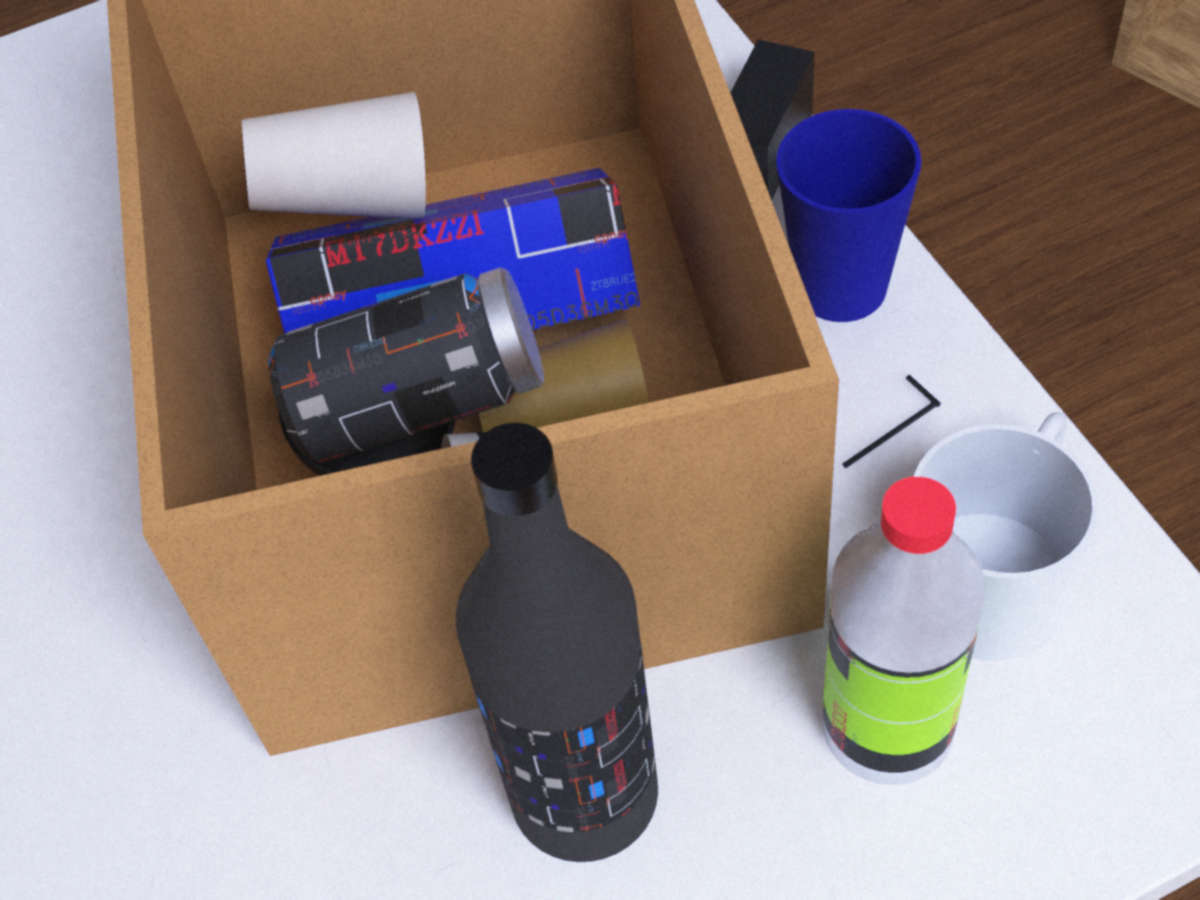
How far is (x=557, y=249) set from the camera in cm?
94.9

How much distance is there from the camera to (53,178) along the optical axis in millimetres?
1134

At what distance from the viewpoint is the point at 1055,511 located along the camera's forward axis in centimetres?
88.2

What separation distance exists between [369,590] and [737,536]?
17.6 centimetres

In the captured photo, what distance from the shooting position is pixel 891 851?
0.820 m

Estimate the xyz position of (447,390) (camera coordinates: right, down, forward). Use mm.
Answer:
(-75, -29, 821)

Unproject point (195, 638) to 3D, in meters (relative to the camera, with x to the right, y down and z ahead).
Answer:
(-0.223, 0.104, 0.920)

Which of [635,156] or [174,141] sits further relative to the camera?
[635,156]

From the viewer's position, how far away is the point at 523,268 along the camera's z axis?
0.949 meters

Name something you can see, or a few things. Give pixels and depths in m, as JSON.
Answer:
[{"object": "cup", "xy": [339, 159], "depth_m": 0.912}]

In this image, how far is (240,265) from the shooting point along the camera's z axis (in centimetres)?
107.1

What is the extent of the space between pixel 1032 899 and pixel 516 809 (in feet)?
0.824

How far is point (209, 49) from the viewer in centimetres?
98.6

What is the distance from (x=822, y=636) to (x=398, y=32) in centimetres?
44.0

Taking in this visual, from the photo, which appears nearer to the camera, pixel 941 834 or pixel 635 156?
pixel 941 834

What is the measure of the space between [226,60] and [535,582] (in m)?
0.490

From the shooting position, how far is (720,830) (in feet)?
2.734

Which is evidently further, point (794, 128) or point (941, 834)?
point (794, 128)
